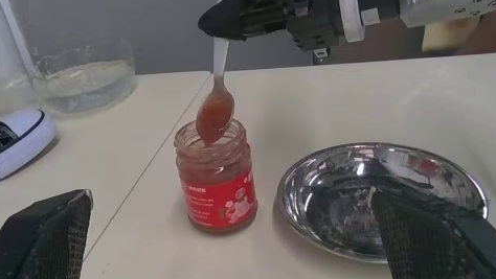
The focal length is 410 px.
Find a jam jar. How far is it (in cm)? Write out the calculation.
Position in the image: (215, 170)
Opposite edges: (181, 180), (251, 172)
Size in pixels = √((251 − 181)² + (180 − 172)²) = 70 px
Actual size ≈ 5.1 cm
Depth = focal length × actual size / size in pixels = 410 × 5.1 / 70 = 29.9 cm
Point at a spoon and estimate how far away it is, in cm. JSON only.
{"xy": [215, 115], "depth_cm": 28.5}
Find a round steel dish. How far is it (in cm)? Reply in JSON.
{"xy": [324, 194], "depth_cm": 32.9}
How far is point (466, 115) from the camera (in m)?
0.408
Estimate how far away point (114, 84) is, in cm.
57.6
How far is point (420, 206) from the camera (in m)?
0.081
